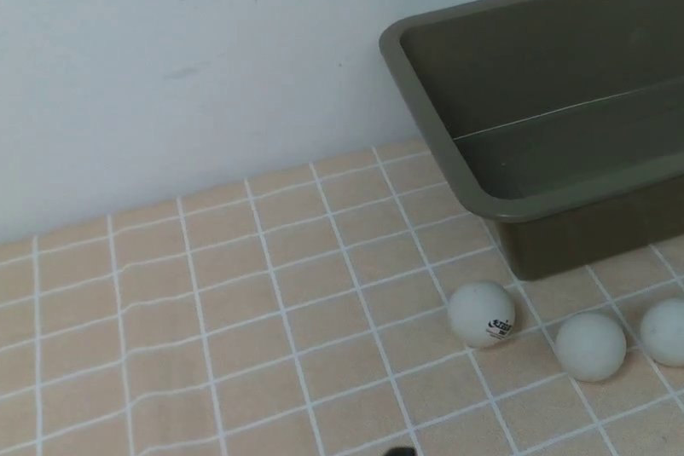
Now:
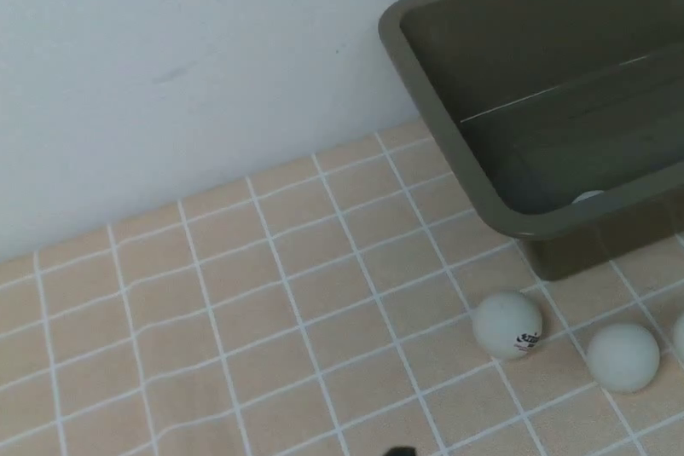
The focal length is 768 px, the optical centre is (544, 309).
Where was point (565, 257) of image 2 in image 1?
[540, 255]
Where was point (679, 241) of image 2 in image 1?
[654, 251]
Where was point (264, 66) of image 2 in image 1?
[270, 72]
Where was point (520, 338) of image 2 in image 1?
[492, 324]
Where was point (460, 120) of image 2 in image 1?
[453, 131]
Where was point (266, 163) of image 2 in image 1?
[265, 168]
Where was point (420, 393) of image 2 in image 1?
[392, 376]
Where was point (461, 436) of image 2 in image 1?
[429, 417]
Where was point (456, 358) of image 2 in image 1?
[430, 346]
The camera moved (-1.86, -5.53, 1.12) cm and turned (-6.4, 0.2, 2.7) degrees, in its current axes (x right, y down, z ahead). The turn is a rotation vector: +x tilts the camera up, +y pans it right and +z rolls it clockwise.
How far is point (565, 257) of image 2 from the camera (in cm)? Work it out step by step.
Same point in image 1: (540, 255)
Lens distortion: small
With the camera's turn undone = (540, 255) rotated by (6.4, -0.2, -2.7) degrees = (533, 168)
Disparity in y = 168 - 257 = -89 px
Pixels from centre = 168 - 309 = -141 px
Depth = (focal length · move down - pixels from centre · move ahead) / disparity = (768 · (-5.53) - (-141) · 1.12) / (-89) = (-4247.04 - (-157.92)) / (-89) = -4089.12 / (-89) = 45.9 cm
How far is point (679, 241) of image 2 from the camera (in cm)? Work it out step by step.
Same point in image 1: (654, 251)
Lens distortion: small
With the camera's turn undone = (654, 251) rotated by (6.4, -0.2, -2.7) degrees = (648, 159)
Disparity in y = 159 - 241 = -82 px
Pixels from centre = 159 - 309 = -150 px
Depth = (focal length · move down - pixels from centre · move ahead) / disparity = (768 · (-5.53) - (-150) · 1.12) / (-82) = (-4247.04 - (-168)) / (-82) = -4079.04 / (-82) = 49.7 cm
